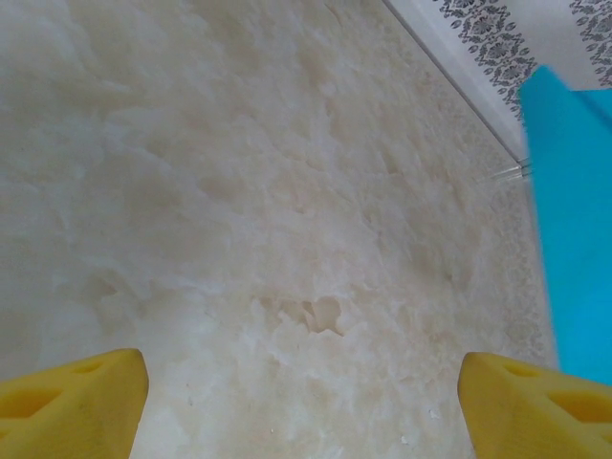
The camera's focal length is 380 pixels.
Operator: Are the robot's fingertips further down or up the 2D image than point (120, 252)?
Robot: In the 2D image, the robot's fingertips appear further down.
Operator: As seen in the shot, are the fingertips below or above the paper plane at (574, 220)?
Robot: The fingertips appear below the paper plane at (574, 220) in the shot.
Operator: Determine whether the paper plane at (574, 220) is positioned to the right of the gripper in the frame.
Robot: Yep.
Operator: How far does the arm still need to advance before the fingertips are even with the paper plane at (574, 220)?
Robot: That'd be 8.4 centimetres.
